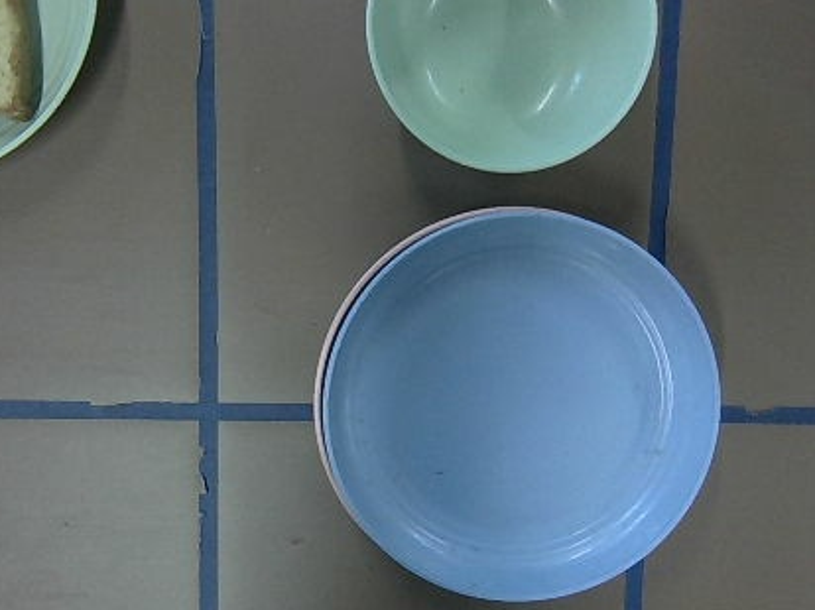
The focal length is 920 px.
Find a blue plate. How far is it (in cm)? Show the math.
Pixel: (518, 372)
Opposite edges: (378, 544), (658, 264)
Apparent size = sqrt((658 - 378)**2 + (544 - 264)**2) = 396 px
Physical size ~ 20.3 cm
Distance = focal length * physical size / apparent size = 920 * 20.3 / 396 = 47.2 cm
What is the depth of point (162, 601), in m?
0.518
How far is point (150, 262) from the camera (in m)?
0.487
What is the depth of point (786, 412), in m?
0.510
